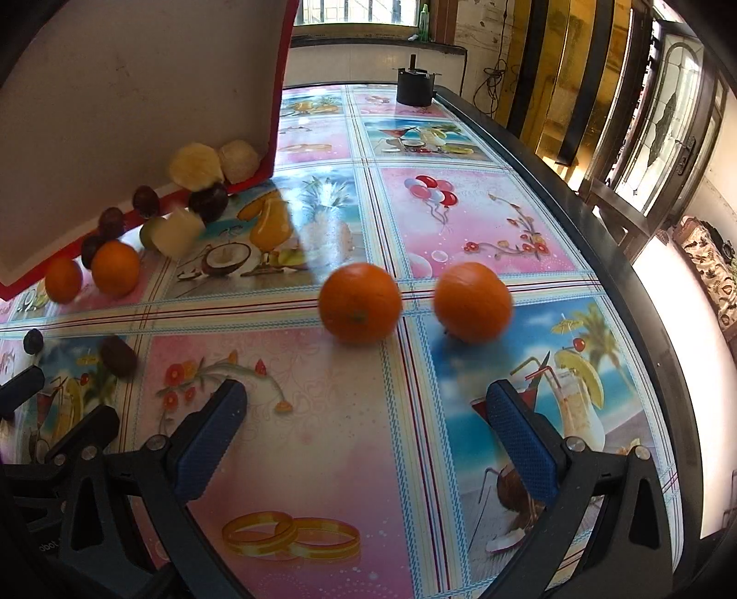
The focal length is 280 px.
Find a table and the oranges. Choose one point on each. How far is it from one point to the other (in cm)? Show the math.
Table: at (323, 443), depth ≈ 9.6 cm
Oranges: at (360, 303), depth ≈ 10.4 cm
Difference in the image plane ≈ 5.4 cm
Depth difference = 10.4 - 9.6 = 0.8 cm
Straight-line distance = √(difference in the image plane² + depth difference²) = √(5.4² + 0.8²) = 5.5 cm
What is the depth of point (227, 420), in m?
0.09
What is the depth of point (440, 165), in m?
0.22
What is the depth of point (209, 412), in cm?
7.8
